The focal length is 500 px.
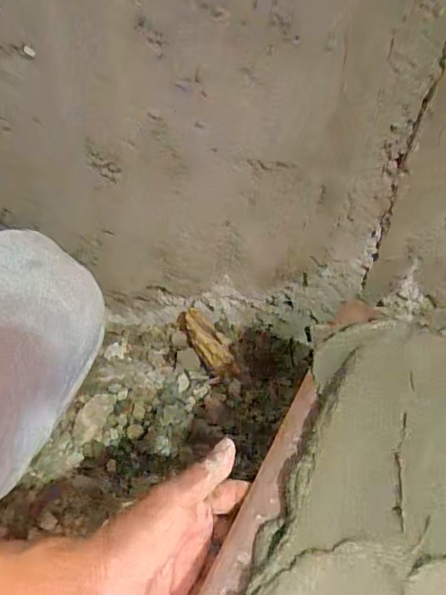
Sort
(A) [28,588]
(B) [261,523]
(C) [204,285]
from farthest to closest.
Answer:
(C) [204,285] → (B) [261,523] → (A) [28,588]

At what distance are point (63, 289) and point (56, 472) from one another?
337 mm

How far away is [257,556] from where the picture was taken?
311mm

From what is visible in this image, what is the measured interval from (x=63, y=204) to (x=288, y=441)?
357 millimetres

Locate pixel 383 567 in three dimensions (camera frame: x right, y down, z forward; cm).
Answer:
(10.3, 17.2, 31.0)

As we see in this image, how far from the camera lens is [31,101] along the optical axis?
1.585ft

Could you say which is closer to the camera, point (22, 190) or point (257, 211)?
point (22, 190)

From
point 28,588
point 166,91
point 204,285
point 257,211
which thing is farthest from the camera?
point 204,285

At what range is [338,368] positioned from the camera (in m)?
0.420

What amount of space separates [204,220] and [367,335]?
0.256m

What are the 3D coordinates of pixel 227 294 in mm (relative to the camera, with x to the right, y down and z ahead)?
(6, -4, 697)

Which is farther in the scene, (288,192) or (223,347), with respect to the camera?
(223,347)

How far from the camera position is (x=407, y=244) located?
0.632 m

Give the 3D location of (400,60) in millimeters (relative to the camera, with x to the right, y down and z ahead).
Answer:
(154, -204, 463)

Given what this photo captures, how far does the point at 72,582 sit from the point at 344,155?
454mm

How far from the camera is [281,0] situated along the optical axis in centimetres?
41.8

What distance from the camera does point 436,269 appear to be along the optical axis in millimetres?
665

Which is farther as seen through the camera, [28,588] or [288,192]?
[288,192]

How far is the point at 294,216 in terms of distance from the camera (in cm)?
59.9

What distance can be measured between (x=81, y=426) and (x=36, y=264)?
34.2 centimetres

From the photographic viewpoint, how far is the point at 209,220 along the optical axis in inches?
23.95

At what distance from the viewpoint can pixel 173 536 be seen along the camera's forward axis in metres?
0.304

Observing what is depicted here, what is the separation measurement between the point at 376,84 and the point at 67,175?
1.023ft
